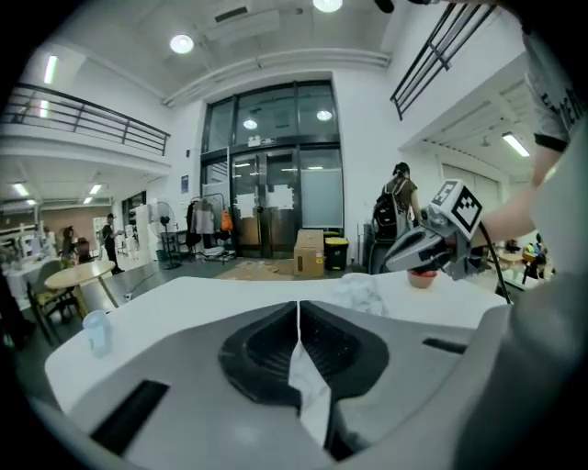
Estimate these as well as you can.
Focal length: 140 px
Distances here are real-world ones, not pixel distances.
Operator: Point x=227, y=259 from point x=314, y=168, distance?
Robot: 9.5 feet
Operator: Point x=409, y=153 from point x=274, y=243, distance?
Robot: 12.2 feet
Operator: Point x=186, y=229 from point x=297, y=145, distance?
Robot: 11.2 feet
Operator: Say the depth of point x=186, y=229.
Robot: 9.9 feet
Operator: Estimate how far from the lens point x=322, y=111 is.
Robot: 8.8 feet
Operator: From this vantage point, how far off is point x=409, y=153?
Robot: 7.5 feet
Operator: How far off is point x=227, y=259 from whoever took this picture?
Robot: 9.9 feet
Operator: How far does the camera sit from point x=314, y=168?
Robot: 9.5 feet
